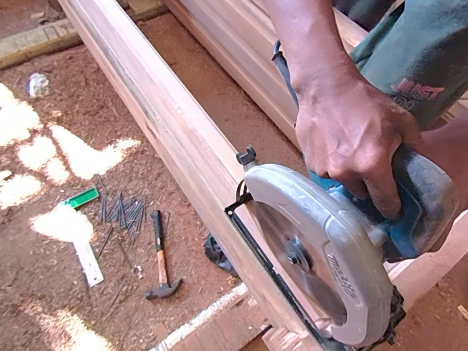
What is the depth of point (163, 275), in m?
0.900
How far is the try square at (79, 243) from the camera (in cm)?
92.5
